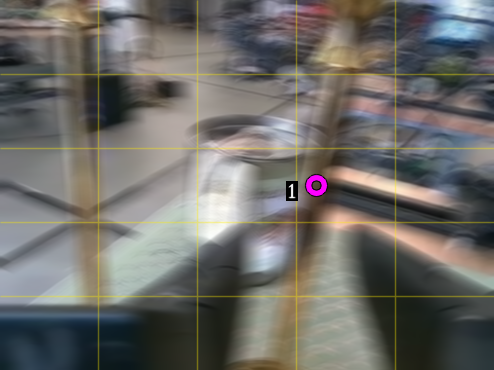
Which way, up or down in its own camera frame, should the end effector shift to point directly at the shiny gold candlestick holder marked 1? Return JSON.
{"value": "up"}
